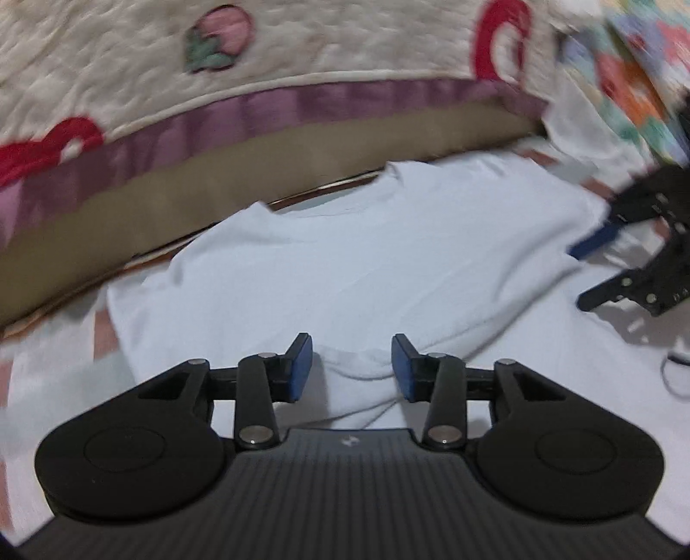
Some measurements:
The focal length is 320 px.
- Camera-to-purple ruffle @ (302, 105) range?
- It's 30 centimeters away.
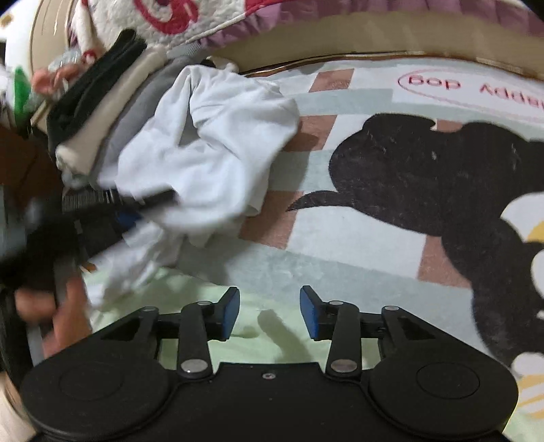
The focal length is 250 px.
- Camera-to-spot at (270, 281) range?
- It's 24 centimeters away.
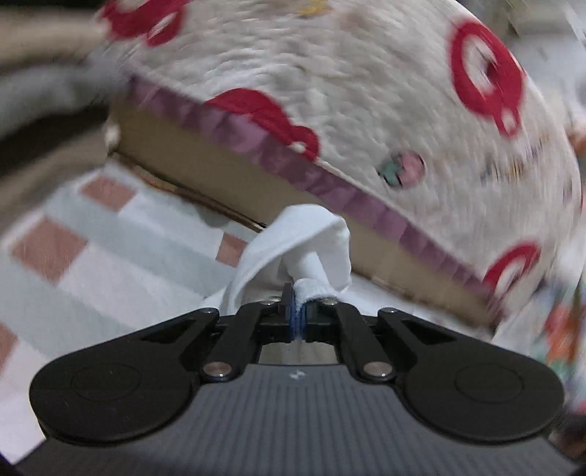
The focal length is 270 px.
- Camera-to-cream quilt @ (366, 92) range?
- It's 35 centimeters away.
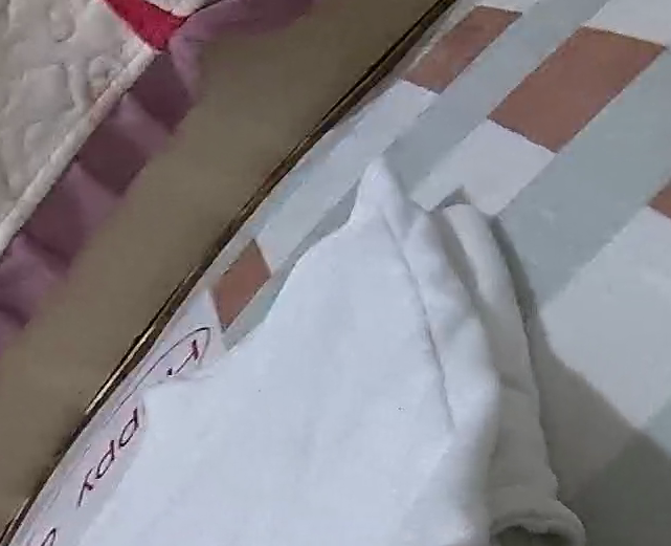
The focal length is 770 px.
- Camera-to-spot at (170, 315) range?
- It's 55 centimeters away.
